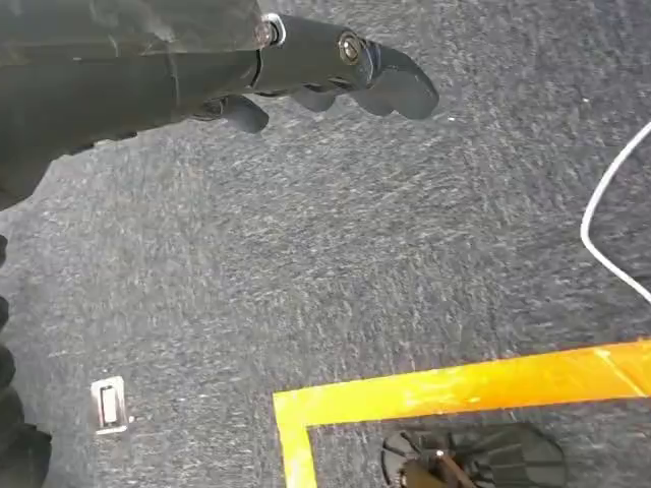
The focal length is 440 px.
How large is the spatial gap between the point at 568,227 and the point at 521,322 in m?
0.15

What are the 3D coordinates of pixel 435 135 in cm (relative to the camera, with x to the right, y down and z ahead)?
(19.2, -18.9, 77.1)

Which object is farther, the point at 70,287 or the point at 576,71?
the point at 70,287

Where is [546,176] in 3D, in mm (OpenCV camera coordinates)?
(333, -102, 663)

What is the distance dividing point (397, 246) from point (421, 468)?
353 millimetres

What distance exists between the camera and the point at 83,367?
1.35 metres

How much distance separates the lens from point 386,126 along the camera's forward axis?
32.66 inches

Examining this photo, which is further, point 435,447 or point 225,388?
point 225,388

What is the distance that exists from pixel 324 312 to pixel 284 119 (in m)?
0.44

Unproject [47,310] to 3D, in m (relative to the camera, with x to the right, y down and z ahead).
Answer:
(-0.969, 0.233, 1.524)

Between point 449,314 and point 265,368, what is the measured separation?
422mm

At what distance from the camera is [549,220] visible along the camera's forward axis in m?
0.65

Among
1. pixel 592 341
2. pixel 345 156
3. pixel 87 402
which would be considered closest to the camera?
pixel 592 341

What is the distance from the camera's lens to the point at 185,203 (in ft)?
3.75

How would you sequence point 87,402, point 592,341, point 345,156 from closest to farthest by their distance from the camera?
1. point 592,341
2. point 345,156
3. point 87,402

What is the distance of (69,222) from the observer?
1.50 metres

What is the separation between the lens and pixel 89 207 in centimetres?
143.1

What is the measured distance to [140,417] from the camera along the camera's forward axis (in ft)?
3.83

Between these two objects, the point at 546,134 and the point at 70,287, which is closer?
the point at 546,134

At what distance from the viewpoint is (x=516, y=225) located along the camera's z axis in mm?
677

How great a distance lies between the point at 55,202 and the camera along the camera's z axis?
157.6cm

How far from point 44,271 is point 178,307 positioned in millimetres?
778

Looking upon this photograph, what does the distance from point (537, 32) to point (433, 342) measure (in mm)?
525
